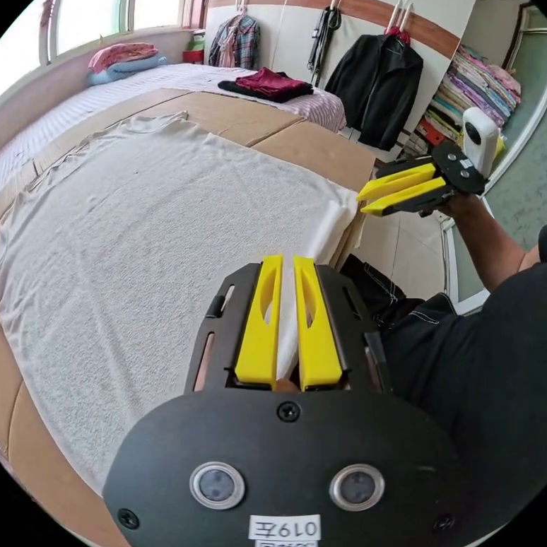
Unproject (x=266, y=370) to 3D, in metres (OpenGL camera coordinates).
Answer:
(-0.003, -0.034, -0.066)

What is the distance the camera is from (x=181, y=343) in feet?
0.717

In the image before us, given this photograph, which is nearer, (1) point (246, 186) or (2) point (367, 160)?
(1) point (246, 186)

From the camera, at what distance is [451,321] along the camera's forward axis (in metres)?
0.247

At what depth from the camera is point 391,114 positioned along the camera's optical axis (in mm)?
1203

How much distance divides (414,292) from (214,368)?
1601 millimetres

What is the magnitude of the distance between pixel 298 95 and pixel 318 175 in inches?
32.03

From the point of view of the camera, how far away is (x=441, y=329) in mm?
242

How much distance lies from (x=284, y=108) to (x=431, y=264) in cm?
167.9

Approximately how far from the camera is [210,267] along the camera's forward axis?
10.61 inches

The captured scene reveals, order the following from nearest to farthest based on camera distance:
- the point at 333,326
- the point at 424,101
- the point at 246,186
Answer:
1. the point at 333,326
2. the point at 246,186
3. the point at 424,101

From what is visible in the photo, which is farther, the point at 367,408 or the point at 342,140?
the point at 342,140

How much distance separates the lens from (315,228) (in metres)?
0.325

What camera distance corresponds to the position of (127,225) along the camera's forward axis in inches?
10.78

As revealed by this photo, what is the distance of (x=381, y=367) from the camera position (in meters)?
0.064

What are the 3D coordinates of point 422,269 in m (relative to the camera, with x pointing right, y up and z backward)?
(1.243, 0.012, -1.379)

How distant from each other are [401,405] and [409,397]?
0.769ft

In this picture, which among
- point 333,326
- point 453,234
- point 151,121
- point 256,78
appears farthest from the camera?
point 453,234

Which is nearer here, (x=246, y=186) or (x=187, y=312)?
(x=187, y=312)

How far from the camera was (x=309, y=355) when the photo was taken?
7.1cm

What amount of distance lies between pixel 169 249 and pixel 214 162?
0.225 m

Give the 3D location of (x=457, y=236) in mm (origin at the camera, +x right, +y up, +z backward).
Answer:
(1871, 341, -1469)

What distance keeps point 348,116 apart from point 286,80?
101.4 cm
